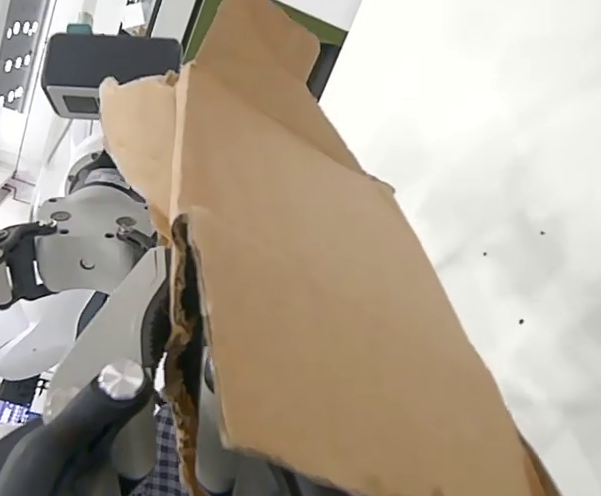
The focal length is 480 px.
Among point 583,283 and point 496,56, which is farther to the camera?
point 496,56

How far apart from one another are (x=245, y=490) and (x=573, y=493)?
9.09 inches

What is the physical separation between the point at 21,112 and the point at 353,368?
23.499 ft

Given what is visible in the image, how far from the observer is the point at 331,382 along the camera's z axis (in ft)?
0.251

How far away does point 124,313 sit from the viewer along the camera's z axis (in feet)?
0.313

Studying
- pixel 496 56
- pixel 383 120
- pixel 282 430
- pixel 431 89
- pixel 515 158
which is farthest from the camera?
pixel 383 120

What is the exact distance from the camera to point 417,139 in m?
0.439

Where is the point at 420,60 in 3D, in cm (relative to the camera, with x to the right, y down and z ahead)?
(10.8, -17.5, 46.6)

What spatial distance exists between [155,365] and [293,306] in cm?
3.3

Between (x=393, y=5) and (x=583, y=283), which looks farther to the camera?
(x=393, y=5)

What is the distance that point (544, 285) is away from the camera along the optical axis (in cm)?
29.5

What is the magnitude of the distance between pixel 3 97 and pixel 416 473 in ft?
23.830

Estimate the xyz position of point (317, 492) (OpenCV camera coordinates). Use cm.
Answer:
(0.2, 3.4, 6.9)

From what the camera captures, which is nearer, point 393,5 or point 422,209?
point 422,209

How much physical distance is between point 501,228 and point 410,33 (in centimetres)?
25.7

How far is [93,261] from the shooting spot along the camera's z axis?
251mm

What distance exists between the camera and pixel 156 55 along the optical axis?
21.3cm

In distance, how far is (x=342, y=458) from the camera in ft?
0.232

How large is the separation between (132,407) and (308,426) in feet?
0.095

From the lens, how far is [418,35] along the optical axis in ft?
1.577

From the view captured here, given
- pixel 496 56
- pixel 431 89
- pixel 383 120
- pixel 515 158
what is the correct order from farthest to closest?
1. pixel 383 120
2. pixel 431 89
3. pixel 496 56
4. pixel 515 158

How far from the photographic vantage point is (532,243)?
1.015ft

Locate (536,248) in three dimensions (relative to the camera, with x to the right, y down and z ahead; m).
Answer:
(0.135, -0.001, 0.307)
